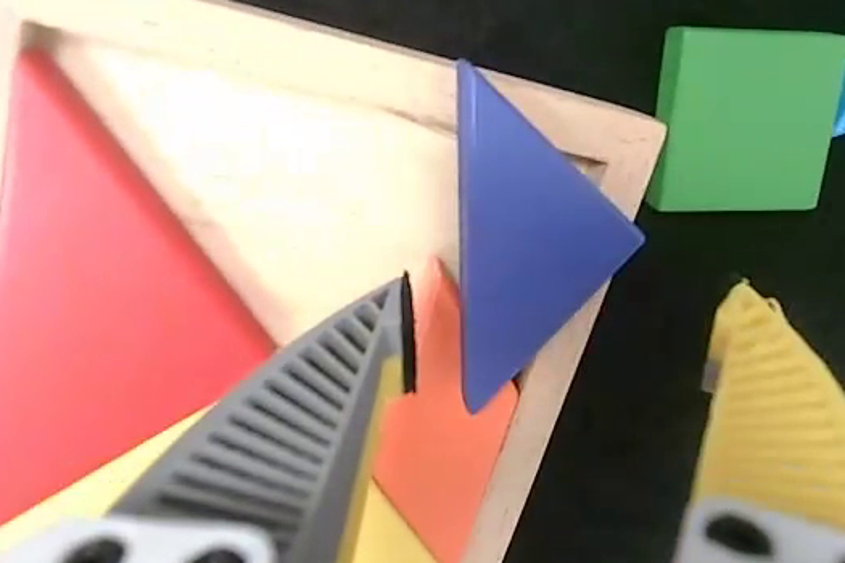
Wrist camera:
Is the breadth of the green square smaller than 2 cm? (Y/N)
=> N
